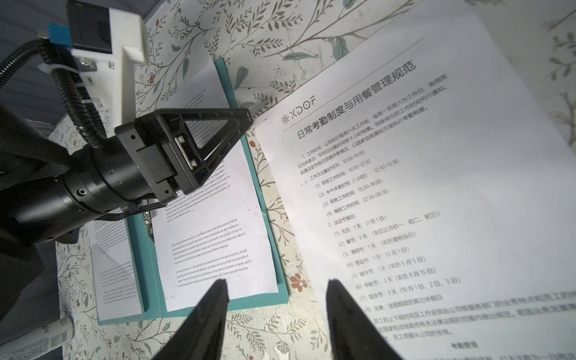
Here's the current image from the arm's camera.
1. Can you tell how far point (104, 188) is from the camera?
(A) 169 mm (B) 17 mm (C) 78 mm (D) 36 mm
(A) 169 mm
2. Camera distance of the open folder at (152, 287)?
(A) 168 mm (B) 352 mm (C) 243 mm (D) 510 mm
(B) 352 mm
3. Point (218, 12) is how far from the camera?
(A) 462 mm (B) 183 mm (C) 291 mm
(C) 291 mm
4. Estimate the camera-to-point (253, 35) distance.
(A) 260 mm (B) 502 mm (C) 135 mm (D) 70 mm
(A) 260 mm
